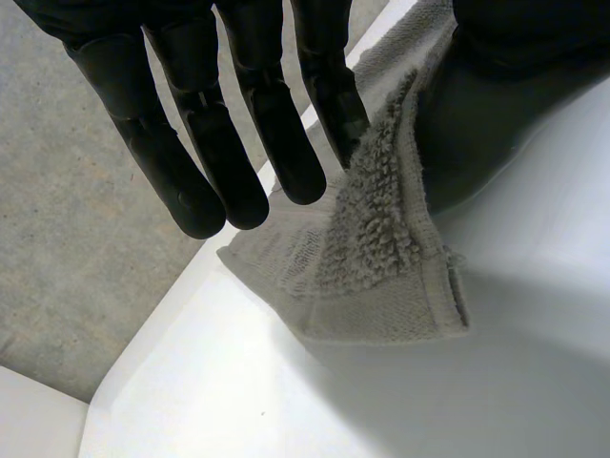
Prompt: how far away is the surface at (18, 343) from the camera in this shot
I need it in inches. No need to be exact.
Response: 21 inches

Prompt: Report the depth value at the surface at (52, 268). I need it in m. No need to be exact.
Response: 0.54 metres

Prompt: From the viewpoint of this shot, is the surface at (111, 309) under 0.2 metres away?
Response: No

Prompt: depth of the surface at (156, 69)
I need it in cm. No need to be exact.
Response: 58 centimetres

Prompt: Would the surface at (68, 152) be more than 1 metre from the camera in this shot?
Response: No

